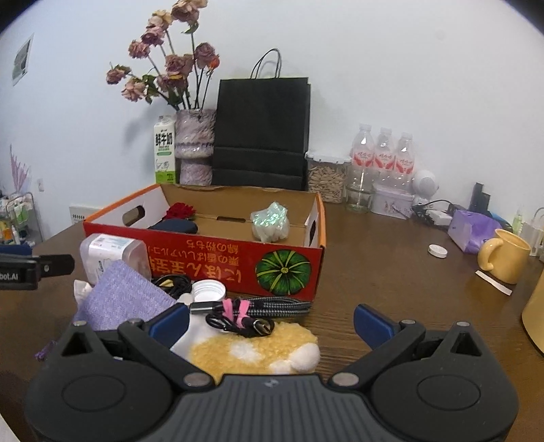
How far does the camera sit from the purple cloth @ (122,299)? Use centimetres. 21.2cm
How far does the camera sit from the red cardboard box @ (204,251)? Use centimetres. 27.2cm
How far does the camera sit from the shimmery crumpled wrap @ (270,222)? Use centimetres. 38.6cm
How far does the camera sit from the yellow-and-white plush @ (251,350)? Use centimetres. 15.2cm
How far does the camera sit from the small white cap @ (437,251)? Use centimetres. 40.9cm
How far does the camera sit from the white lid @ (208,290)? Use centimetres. 27.0cm
